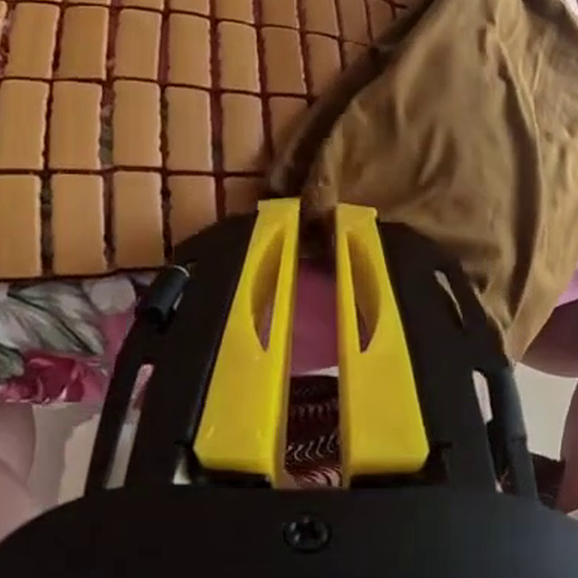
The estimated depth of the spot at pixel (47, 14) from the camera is 14.2 centimetres.
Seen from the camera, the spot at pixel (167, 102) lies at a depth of 16.8 centimetres.
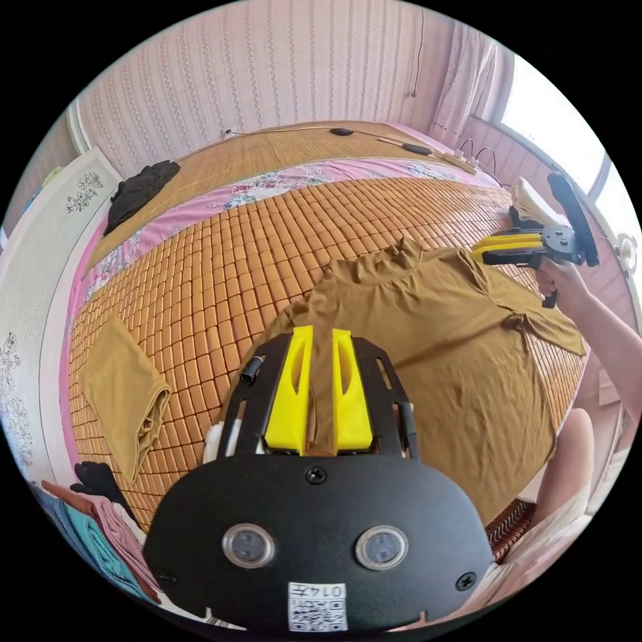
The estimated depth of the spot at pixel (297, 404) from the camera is 7.2 centimetres.
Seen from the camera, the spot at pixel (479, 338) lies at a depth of 29.0 centimetres.
